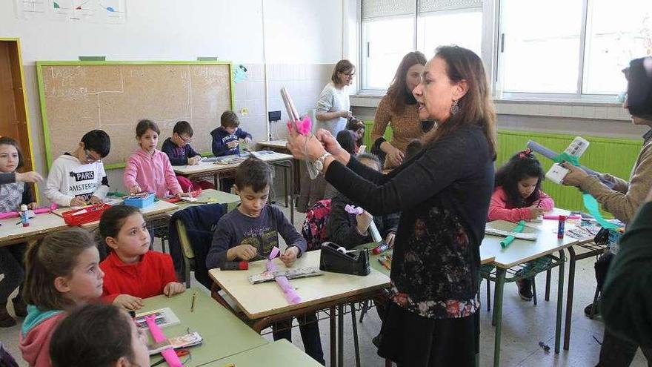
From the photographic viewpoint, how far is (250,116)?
6.68 meters

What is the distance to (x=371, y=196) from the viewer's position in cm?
146

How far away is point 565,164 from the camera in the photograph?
2.41 m

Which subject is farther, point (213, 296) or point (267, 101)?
point (267, 101)

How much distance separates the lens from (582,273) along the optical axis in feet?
13.5

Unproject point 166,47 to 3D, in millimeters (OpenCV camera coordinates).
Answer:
(-1767, -1501, 5805)

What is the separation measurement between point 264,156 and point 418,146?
10.9 ft

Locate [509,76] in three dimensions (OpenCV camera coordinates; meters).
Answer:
(2.04, -1.19, 5.84)

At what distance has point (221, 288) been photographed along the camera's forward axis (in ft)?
6.94

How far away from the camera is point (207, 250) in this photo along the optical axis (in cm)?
272

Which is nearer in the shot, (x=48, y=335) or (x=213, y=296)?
(x=48, y=335)

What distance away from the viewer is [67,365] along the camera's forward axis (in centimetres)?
115

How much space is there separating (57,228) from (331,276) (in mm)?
1897

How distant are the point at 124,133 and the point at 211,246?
353 cm

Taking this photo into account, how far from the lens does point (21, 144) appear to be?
502cm

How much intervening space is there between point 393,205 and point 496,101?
15.6ft

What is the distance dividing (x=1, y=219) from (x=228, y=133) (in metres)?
2.97

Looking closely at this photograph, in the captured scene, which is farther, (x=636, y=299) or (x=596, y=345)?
(x=596, y=345)

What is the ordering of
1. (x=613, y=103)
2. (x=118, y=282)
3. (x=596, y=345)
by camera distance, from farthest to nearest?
(x=613, y=103) → (x=596, y=345) → (x=118, y=282)

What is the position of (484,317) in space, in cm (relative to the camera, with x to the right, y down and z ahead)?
(102, 87, 338)

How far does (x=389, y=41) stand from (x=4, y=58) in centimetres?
461

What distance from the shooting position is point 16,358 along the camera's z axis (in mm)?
2998

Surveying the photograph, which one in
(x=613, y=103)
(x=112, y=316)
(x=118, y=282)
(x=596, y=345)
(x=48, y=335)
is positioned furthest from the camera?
(x=613, y=103)
